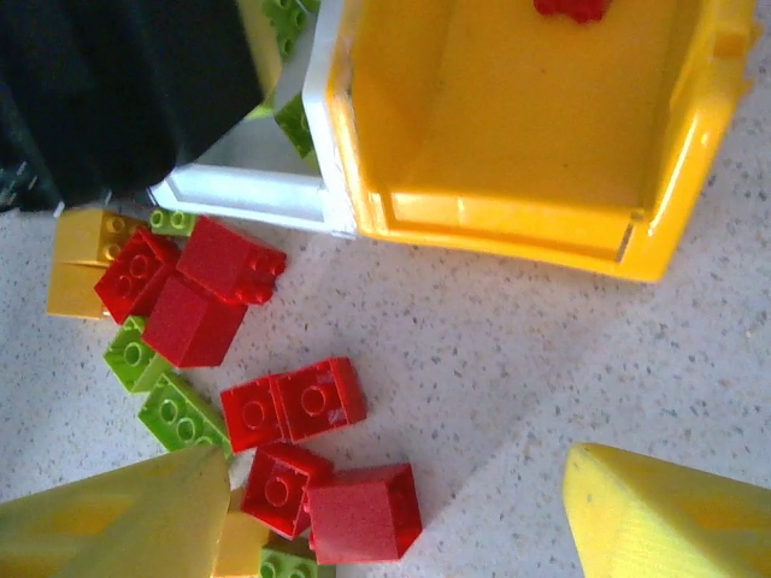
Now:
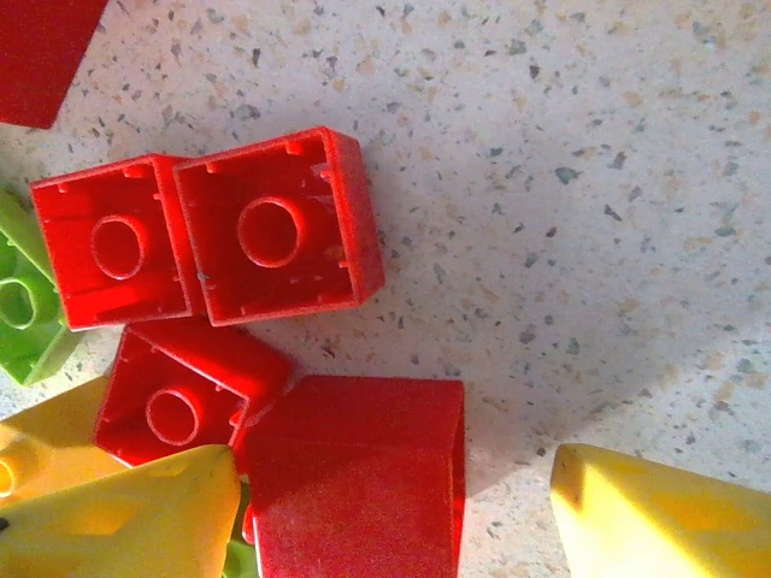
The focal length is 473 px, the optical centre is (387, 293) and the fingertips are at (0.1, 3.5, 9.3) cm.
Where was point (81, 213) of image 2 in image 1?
[238, 402]
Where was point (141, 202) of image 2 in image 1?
[263, 394]
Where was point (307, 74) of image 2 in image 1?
[326, 330]
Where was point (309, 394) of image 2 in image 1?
[339, 475]
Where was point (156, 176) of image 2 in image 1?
[269, 383]
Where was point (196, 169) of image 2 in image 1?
[284, 378]
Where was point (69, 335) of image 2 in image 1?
[230, 460]
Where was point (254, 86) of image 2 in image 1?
[306, 338]
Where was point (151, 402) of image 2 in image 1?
[267, 485]
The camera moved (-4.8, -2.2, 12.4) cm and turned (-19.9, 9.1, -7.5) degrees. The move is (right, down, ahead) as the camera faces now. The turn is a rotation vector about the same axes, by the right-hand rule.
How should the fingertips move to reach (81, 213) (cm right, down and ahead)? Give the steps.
Match in image 1: (238, 402)
Lens distortion: small
With the camera's turn undone = (238, 402) rotated by (19.9, -9.1, 7.5) degrees = (149, 211)
Parallax in x = 149 - 81 = 68 px
Pixels from centre = 149 - 387 = -238 px
Depth = (focal length * move right - pixels from centre * move ahead) / parallax = (473 * (-4.8) - (-238) * 12.4) / 68 = (-2270.4 - (-2951.2)) / 68 = 680.8 / 68 = 10.0 cm
Right of the camera = (x - centre x) * depth / focal length = (81 - 387) * 10.0 / 473 = -6.5 cm
Down from the camera = (y - centre y) * depth / focal length = (213 - 293) * 10.0 / 473 = -1.7 cm
From the fingertips = (right, down, depth) - fingertips = (-6.5, -1.7, 10.0) - (0.1, 3.5, 9.3) = (-6.6, -5.2, 0.7) cm
Between the fingers? no
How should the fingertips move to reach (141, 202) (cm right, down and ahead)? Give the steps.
Match in image 1: (263, 394)
Lens distortion: small
With the camera's turn undone = (263, 394) rotated by (19.9, -9.1, 7.5) degrees = (177, 206)
Parallax in x = 177 - 141 = 36 px
Pixels from centre = 177 - 387 = -210 px
Depth = (focal length * move right - pixels from centre * move ahead) / parallax = (473 * (-4.8) - (-210) * 12.4) / 36 = (-2270.4 - (-2604)) / 36 = 333.6 / 36 = 9.3 cm
Right of the camera = (x - centre x) * depth / focal length = (141 - 387) * 9.3 / 473 = -4.8 cm
Down from the camera = (y - centre y) * depth / focal length = (202 - 293) * 9.3 / 473 = -1.8 cm
From the fingertips = (right, down, depth) - fingertips = (-4.8, -1.8, 9.3) - (0.1, 3.5, 9.3) = (-4.9, -5.3, 0.0) cm
Between the fingers? no
